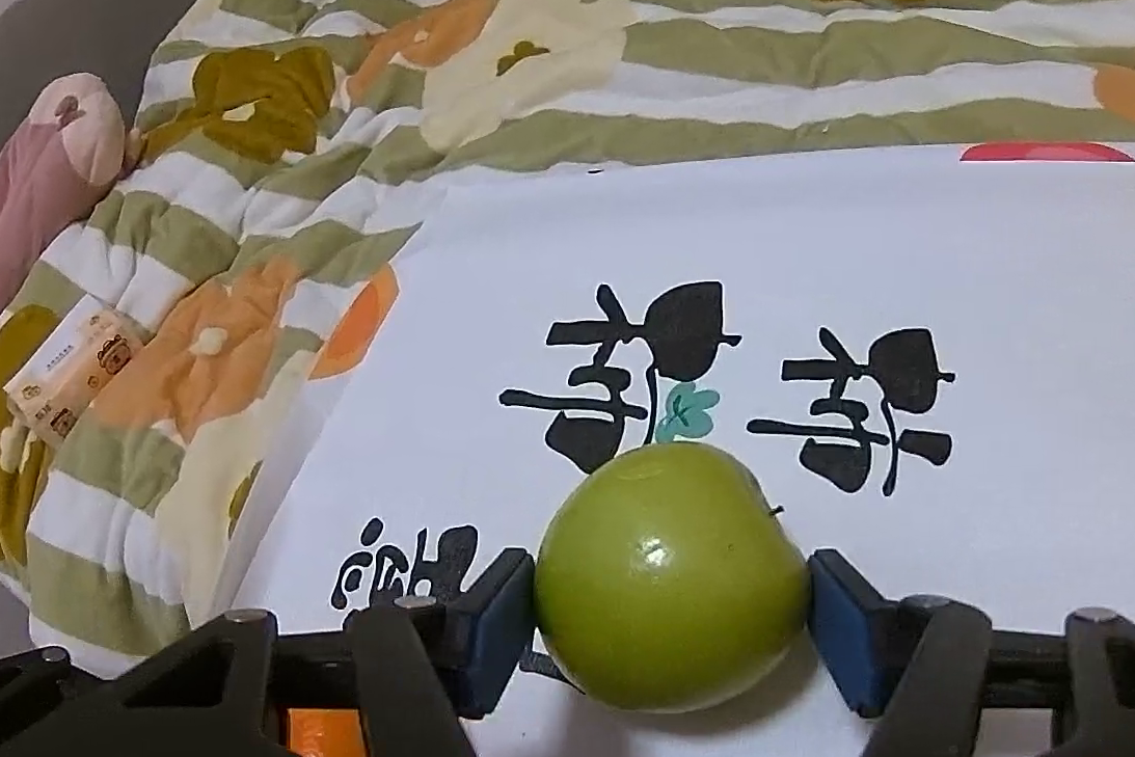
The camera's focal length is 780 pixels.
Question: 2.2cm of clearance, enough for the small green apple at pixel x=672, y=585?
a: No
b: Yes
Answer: a

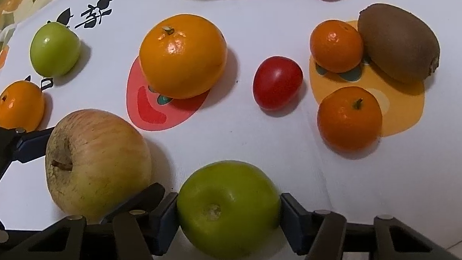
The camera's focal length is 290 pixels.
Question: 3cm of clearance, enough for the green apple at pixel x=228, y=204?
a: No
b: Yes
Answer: a

